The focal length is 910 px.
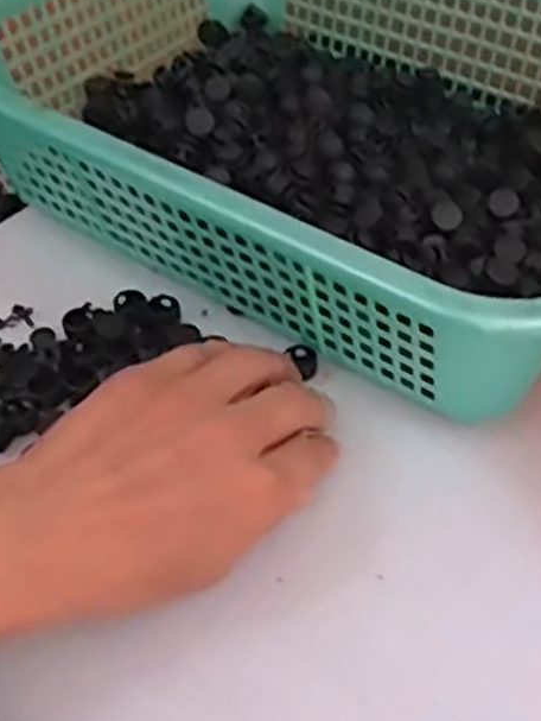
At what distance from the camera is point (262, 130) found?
0.539m

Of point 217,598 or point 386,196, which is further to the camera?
point 386,196

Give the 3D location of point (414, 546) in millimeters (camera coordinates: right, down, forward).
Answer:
(62, 80, 385)

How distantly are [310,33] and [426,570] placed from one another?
16.95 inches

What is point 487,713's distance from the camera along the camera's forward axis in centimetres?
33.3

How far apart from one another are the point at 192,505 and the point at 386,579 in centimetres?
9.9

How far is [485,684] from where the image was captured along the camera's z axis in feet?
1.121

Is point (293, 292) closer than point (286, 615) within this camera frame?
No

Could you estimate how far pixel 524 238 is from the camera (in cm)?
46.4

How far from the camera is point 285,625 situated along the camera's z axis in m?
0.365

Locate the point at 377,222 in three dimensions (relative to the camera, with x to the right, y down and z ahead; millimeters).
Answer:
(57, -72, 475)

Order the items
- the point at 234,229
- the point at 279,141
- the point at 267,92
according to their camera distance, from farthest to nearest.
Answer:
the point at 267,92, the point at 279,141, the point at 234,229

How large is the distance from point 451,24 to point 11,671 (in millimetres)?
465

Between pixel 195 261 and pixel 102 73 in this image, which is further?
pixel 102 73

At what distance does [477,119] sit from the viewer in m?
0.558

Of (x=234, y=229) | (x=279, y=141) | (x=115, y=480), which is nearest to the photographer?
(x=115, y=480)

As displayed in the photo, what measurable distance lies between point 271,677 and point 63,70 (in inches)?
15.60

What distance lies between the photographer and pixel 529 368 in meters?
0.394

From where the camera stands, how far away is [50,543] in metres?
0.321

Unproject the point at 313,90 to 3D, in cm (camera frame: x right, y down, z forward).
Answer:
(2.8, -16.8, 57.1)

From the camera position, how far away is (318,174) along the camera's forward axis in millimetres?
510

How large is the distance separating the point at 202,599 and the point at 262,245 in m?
0.156

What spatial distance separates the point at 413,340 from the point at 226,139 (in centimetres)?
20.9
